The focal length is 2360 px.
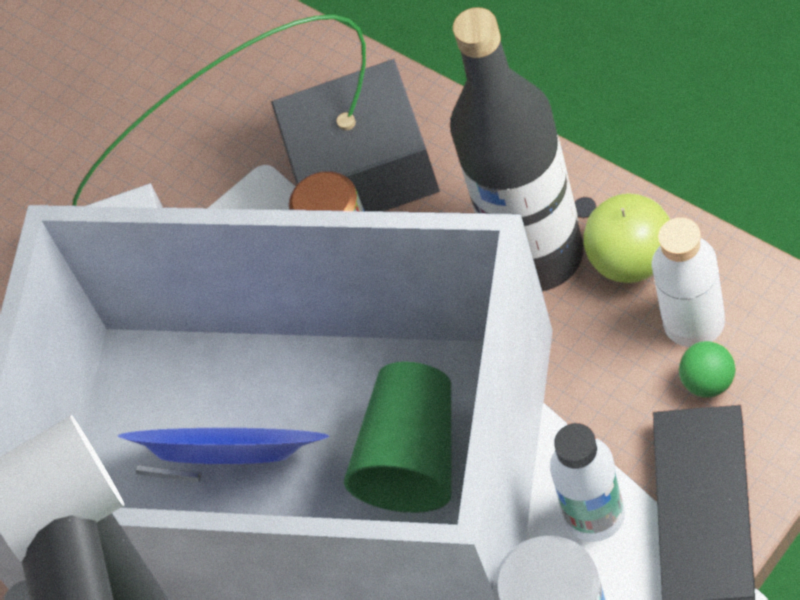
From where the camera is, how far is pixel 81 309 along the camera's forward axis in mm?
1867

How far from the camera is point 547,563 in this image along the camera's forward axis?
1623mm

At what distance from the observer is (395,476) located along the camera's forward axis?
70.56 inches

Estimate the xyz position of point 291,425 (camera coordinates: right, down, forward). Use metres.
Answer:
(-0.085, 0.098, 1.842)

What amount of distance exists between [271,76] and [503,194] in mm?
357

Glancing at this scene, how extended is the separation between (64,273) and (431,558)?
1.345ft

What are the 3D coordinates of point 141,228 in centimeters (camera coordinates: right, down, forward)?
(-19.4, -5.4, 177.0)

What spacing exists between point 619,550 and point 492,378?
19.2cm

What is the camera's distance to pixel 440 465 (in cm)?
173.3

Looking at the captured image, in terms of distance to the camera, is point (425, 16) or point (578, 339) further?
point (425, 16)

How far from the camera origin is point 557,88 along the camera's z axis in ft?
9.940

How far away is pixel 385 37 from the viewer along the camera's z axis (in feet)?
10.255

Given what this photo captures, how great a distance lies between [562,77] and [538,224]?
127.9 cm

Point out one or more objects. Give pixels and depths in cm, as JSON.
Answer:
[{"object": "bottle", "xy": [586, 484], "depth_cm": 167.1}, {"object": "coin", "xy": [584, 206], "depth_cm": 189.4}]

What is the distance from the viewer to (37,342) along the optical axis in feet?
5.843

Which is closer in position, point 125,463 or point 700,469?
point 700,469

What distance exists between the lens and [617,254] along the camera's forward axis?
71.09 inches
